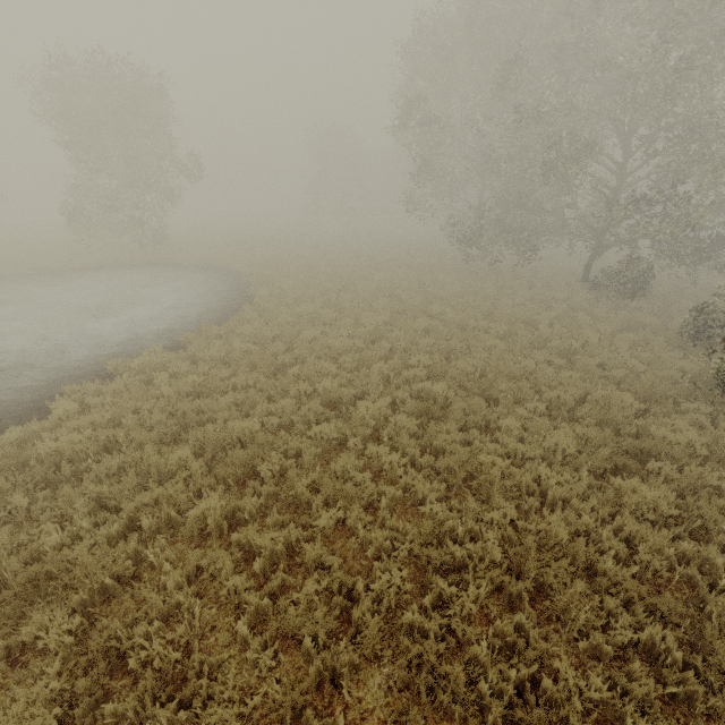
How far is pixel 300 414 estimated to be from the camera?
789 centimetres

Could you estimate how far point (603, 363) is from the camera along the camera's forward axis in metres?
11.6

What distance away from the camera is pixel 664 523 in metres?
6.11

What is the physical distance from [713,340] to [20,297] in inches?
1128

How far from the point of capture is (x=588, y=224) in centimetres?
2077

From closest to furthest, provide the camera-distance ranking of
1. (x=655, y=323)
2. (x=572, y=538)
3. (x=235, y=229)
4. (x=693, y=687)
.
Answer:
(x=693, y=687), (x=572, y=538), (x=655, y=323), (x=235, y=229)

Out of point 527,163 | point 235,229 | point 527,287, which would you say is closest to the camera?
point 527,163

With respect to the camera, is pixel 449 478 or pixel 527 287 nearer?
pixel 449 478

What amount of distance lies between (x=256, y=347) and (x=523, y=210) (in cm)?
1943

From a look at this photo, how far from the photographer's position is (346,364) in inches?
419

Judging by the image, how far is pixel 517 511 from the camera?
6.23 meters

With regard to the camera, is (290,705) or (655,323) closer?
(290,705)

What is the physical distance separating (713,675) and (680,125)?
19.2 m

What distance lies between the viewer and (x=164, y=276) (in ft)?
69.7

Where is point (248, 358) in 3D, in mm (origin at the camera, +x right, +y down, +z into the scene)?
(-3251, -113, 10352)

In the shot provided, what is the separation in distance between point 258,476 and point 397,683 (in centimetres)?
381

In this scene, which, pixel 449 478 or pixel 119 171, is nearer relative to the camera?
pixel 449 478

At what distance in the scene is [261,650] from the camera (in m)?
4.12

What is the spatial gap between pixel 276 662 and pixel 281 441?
12.1 ft

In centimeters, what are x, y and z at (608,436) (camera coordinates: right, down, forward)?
(515, 155, 757)

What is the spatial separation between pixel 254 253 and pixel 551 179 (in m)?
19.3

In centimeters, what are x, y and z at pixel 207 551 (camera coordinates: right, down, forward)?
(-205, 250, 481)

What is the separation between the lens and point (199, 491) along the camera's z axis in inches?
246
